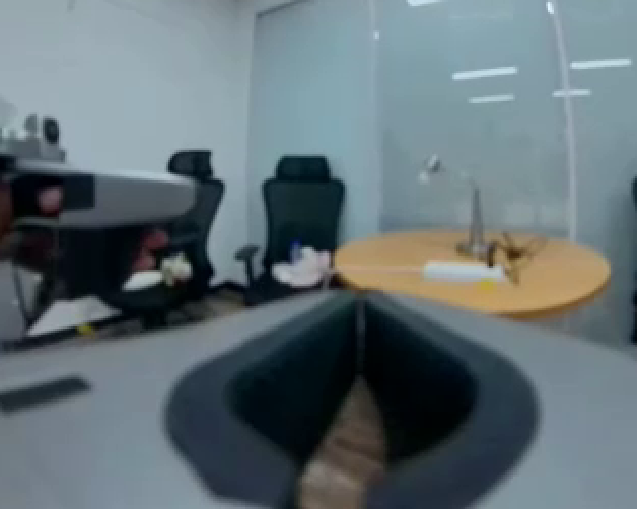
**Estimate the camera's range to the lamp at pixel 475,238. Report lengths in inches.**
roughly 42.5 inches

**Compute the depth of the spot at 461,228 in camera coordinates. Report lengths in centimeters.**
roughly 157.2 centimeters

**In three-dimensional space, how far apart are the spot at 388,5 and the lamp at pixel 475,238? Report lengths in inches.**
roughly 60.1 inches

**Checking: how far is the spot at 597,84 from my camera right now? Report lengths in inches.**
roughly 37.8 inches

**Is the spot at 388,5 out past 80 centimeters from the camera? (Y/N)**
Y

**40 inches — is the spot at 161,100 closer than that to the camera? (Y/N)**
N

